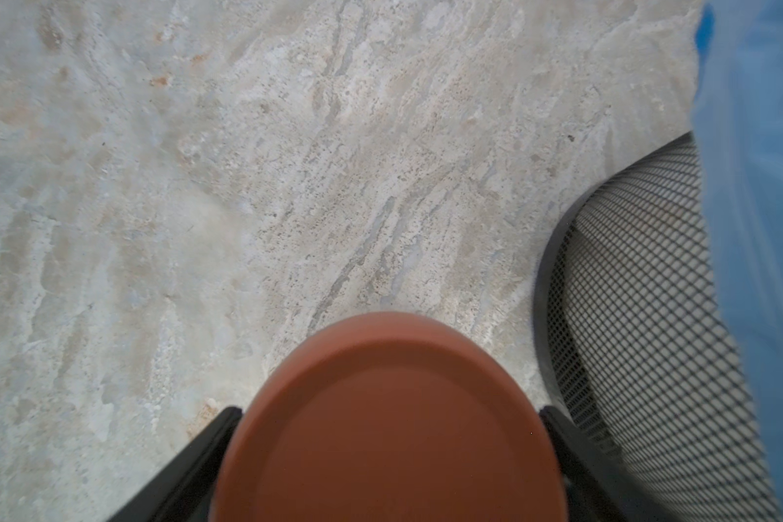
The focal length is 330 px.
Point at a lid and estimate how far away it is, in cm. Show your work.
Location: (388, 417)
Endpoints: (243, 416), (539, 416)
Apparent span = 539 - 243 = 296 px
Real span ~ 6.7 cm
Depth = focal length * real span / apparent span = 330 * 6.7 / 296 = 7.5 cm
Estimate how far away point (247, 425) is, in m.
0.07
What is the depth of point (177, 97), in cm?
20.1
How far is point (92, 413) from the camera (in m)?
0.17
